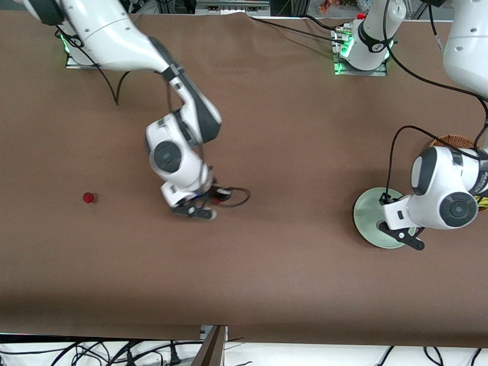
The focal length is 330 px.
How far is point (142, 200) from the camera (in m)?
1.093
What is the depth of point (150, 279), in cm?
101.0
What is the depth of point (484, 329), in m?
0.968
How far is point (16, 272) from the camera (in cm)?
101.6
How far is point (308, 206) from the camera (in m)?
1.083
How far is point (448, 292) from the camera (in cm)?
99.9
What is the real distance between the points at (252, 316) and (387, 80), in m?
0.971
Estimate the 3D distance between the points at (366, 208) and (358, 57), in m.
0.563
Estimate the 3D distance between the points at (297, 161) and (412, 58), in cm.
63.3
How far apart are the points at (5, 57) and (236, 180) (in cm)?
101.3
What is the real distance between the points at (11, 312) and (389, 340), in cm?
110.5
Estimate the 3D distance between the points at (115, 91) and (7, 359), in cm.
91.1
